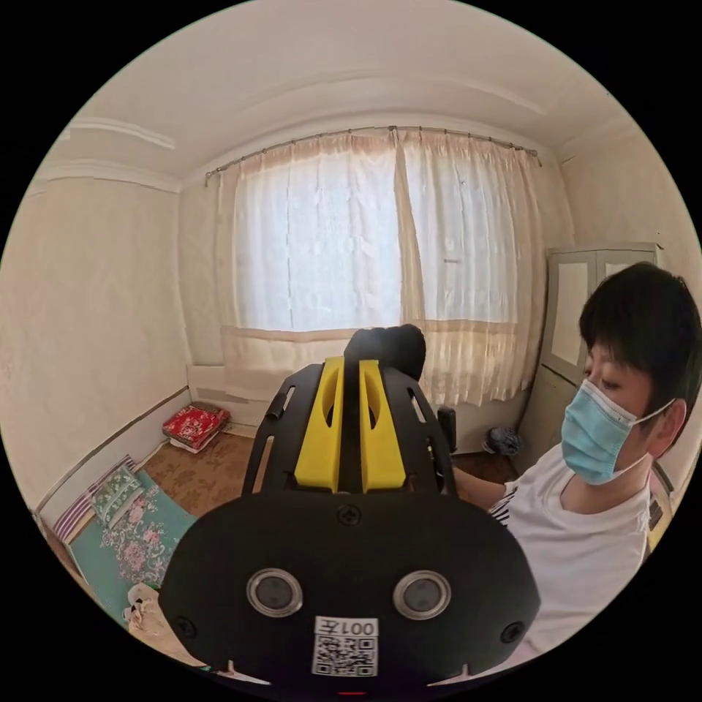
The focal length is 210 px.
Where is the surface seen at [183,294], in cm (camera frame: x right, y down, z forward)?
(-272.7, -102.0, 252.2)

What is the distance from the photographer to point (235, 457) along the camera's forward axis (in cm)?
210.9

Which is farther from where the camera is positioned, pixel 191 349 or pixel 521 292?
pixel 191 349

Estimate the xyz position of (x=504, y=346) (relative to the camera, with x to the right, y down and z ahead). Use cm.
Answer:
(180.9, -13.9, 205.6)

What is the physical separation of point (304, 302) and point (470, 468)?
292.2 cm

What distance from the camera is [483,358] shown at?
7.008 ft

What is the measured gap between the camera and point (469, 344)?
2.13 metres

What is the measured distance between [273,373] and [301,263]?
1.39 meters

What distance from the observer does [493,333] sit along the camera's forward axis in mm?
2042

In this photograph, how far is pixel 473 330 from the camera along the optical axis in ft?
6.82

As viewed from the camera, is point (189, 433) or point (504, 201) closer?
point (504, 201)

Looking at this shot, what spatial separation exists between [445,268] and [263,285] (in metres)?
2.14

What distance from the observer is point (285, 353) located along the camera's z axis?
2465 mm

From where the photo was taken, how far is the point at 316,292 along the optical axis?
227.0 centimetres

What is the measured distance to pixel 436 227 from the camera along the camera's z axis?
1.82 meters

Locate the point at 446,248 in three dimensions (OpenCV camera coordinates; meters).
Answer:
(0.991, -1.160, 1.874)

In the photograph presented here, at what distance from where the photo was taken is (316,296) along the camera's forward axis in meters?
2.28

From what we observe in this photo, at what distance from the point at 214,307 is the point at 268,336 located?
1026 mm

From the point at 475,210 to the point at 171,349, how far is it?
4585 millimetres

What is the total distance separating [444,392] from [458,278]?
4.307ft
